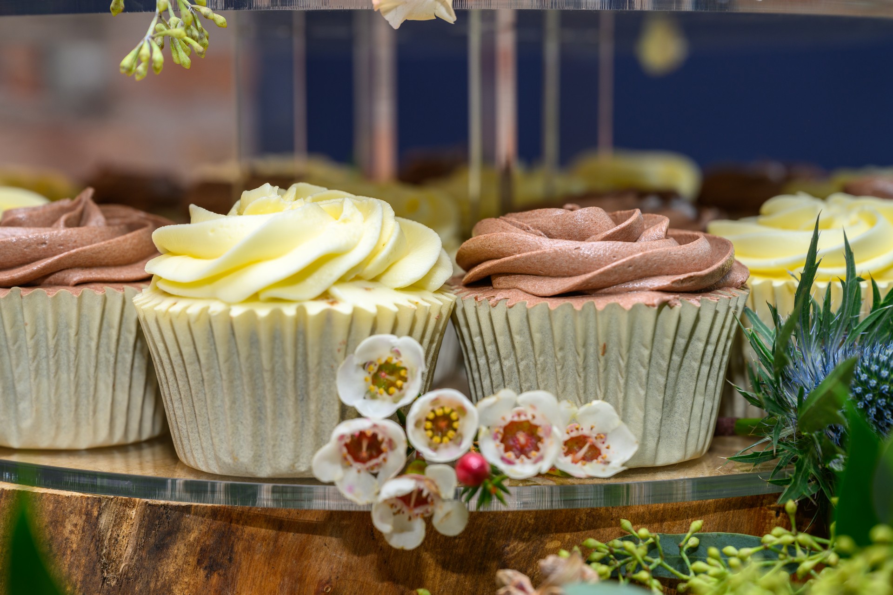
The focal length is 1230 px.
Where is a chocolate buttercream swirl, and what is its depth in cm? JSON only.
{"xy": [596, 253], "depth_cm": 27.6}
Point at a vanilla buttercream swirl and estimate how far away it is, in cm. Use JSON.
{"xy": [296, 247], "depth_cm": 26.8}
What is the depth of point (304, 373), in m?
0.270
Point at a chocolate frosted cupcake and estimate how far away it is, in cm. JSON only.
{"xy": [603, 317], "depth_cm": 27.2}
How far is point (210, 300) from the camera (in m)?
0.268
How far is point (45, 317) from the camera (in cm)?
28.8
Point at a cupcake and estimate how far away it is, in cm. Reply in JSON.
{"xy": [281, 319], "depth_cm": 26.2}
